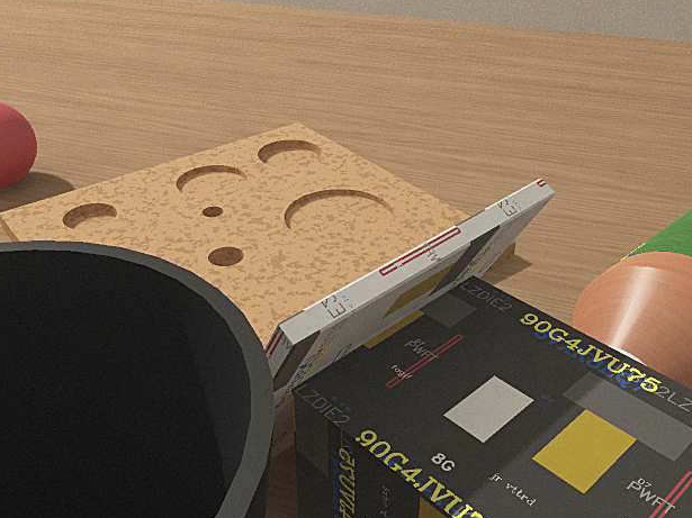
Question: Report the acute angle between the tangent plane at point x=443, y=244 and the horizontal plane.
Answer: approx. 28°

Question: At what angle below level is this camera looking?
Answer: approx. 34°

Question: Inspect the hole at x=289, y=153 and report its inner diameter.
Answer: approx. 3.3 cm

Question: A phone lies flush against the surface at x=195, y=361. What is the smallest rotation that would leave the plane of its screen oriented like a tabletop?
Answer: approx. 83°

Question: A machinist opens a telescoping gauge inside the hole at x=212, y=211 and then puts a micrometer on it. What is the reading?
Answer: approx. 1.0 cm

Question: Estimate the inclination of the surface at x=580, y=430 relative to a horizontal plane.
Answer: approx. 0°

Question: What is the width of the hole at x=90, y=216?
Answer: approx. 2.4 cm

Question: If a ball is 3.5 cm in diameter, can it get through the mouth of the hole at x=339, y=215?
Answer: yep

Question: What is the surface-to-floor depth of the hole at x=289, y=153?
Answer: approx. 0.5 cm

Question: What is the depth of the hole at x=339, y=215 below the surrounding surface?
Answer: approx. 0.3 cm

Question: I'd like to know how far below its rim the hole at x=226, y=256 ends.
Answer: approx. 0.7 cm

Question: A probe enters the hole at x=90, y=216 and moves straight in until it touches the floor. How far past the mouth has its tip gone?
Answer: approx. 0.5 cm

